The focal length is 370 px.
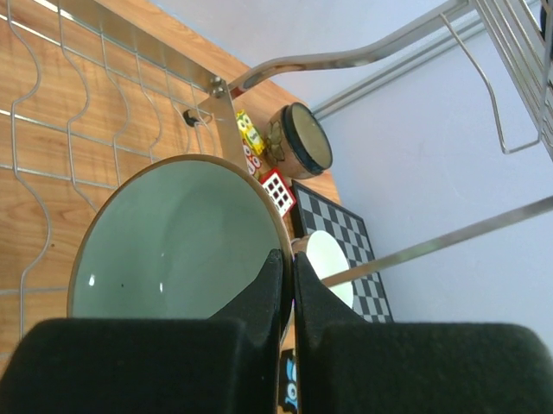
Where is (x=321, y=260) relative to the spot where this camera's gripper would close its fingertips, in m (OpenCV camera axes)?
(0.051, 0.047, 0.309)

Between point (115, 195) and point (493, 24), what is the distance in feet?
1.049

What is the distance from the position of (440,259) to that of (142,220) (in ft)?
2.397

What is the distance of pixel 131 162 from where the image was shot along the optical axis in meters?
0.392

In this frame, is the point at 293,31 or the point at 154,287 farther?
the point at 293,31

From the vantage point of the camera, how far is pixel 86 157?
1.149ft

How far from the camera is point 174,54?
441 millimetres

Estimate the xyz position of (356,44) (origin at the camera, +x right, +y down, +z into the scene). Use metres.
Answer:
(0.160, -0.326, 0.743)

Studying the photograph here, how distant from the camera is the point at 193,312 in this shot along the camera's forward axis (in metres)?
0.188

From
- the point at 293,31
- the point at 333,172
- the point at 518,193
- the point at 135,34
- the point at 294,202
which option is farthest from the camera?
the point at 333,172

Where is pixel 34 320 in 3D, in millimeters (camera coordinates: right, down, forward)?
(-170, 80, 265)

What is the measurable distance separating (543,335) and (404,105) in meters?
0.547

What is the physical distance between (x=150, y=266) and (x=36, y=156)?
0.190 meters

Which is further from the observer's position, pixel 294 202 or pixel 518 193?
pixel 518 193

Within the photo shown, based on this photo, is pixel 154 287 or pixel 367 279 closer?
pixel 154 287

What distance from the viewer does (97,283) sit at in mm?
181

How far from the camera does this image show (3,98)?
0.307 metres

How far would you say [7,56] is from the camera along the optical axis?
1.060 ft

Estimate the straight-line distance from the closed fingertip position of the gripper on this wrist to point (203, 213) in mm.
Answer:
58

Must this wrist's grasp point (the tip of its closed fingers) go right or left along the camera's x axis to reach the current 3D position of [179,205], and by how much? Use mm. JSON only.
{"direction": "left", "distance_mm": 53}

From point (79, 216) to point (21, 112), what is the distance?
9.6 centimetres

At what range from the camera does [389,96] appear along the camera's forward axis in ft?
2.864

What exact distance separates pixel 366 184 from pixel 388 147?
9.9 cm

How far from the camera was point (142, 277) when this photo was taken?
192 millimetres

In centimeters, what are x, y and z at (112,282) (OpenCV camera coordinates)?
(-8.0, 3.7, 18.4)

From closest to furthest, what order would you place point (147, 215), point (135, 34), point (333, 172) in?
1. point (147, 215)
2. point (135, 34)
3. point (333, 172)

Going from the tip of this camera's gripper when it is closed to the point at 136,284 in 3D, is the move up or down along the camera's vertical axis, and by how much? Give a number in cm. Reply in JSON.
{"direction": "down", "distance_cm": 1.9}
